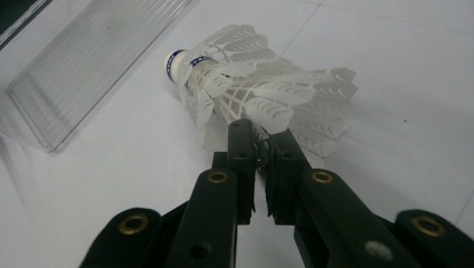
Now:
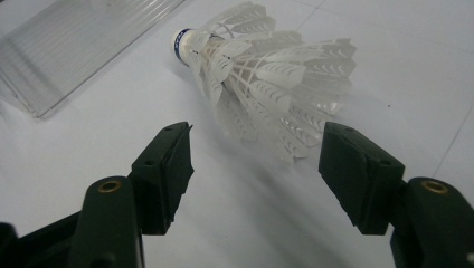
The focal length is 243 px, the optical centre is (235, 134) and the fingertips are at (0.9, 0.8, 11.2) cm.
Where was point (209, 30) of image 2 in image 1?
[200, 51]
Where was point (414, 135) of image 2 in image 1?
[437, 157]
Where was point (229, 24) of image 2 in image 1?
[220, 44]
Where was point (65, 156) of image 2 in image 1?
[75, 191]
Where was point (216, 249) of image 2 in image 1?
out of view
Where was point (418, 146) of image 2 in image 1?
[443, 172]
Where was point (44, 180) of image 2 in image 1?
[59, 215]
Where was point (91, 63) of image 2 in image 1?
[95, 91]
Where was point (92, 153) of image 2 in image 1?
[99, 187]
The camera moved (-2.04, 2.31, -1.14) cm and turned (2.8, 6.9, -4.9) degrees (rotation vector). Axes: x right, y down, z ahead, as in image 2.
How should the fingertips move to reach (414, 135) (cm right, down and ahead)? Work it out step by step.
Same point in image 1: (437, 157)
Lens distortion: small
Corrected for the turn = (437, 157) rotated by (-2.8, -6.9, 4.9) degrees = (390, 181)
Disparity in y = 181 - 135 = 46 px
Pixels from centre = 181 - 134 = 47 px
Depth = (focal length * move down - pixels from centre * move ahead) / disparity = (243 * 2.31 - 47 * (-1.14)) / 46 = (561.33 - (-53.58)) / 46 = 614.91 / 46 = 13.4 cm
Right of the camera = (x - centre x) * depth / focal length = (414 - 235) * 13.4 / 243 = 9.9 cm
Down from the camera = (y - centre y) * depth / focal length = (135 - 134) * 13.4 / 243 = 0.1 cm
Offset = (right, down, depth) - fingertips = (9.9, 0.1, 13.4) - (0.9, 0.8, 11.2) = (9.0, -0.7, 2.2) cm
Is that point where the fingertips would close? no
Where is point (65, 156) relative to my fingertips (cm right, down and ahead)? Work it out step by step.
Same point in image 1: (75, 191)
Lens distortion: small
Corrected for the turn = (75, 191) rotated by (-2.8, -6.9, 4.9) degrees = (21, 193)
Disparity in x = 21 - 65 = -44 px
Pixels from centre = 21 - 235 = -214 px
Depth = (focal length * move right - pixels from centre * move ahead) / disparity = (243 * (-2.04) - (-214) * (-1.14)) / (-44) = (-495.72 - 243.96) / (-44) = -739.68 / (-44) = 16.8 cm
Right of the camera = (x - centre x) * depth / focal length = (65 - 235) * 16.8 / 243 = -11.8 cm
Down from the camera = (y - centre y) * depth / focal length = (156 - 134) * 16.8 / 243 = 1.5 cm
Offset = (right, down, depth) - fingertips = (-11.8, 1.5, 16.8) - (0.9, 0.8, 11.2) = (-12.7, 0.7, 5.6) cm
Is that point where the fingertips would close? no
